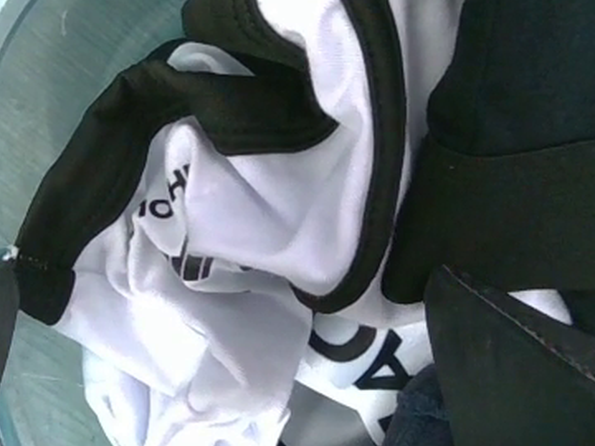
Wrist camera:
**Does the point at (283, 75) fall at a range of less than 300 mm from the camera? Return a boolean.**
True

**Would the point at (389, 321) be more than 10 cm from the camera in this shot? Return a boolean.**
True

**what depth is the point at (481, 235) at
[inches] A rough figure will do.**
6 in

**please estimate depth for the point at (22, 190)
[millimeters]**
227 mm

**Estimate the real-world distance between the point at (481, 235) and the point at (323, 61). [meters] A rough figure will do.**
0.05 m

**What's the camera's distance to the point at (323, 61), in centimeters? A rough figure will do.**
13 cm

